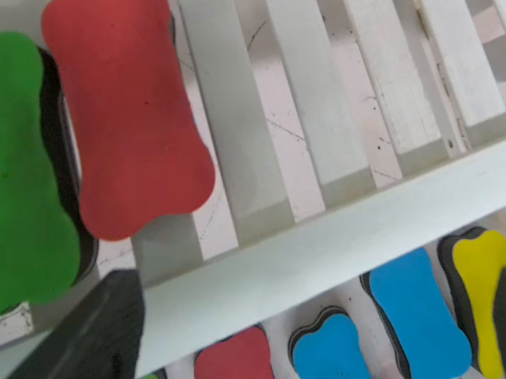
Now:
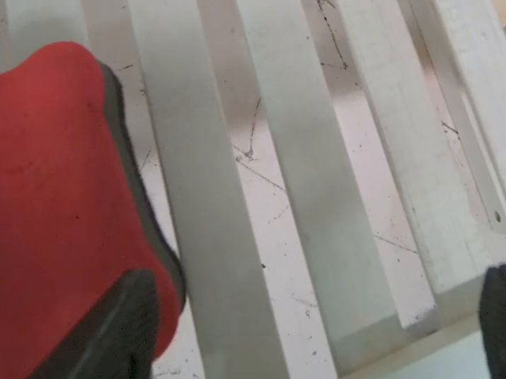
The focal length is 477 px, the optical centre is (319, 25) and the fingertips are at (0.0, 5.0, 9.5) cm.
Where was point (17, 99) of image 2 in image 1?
[105, 13]
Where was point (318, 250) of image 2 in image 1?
[313, 122]
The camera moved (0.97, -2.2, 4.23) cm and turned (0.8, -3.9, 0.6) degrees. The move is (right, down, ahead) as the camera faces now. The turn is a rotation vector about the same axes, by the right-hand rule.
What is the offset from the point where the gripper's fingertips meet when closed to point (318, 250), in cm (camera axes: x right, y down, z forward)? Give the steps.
Match in image 1: (313, 122)
Lens distortion: small
Without the rotation = (313, 122) rotated by (-0.8, 3.9, -0.6) degrees = (347, 129)
Disparity in y = 129 - 250 = -121 px
Pixels from centre = 129 - 25 = 104 px
Depth = (focal length * move down - pixels from centre * move ahead) / disparity = (477 * (-2.2) - 104 * 4.23) / (-121) = (-1049.4 - 439.92) / (-121) = -1489.32 / (-121) = 12.3 cm
Right of the camera ~ 0.0 cm
Down from the camera ~ 5.4 cm
From the fingertips = (right, down, depth) - fingertips = (0.0, 5.4, 12.3) - (0.0, 5.0, 9.5) = (0.0, 0.4, 2.8) cm
Between the fingers? no
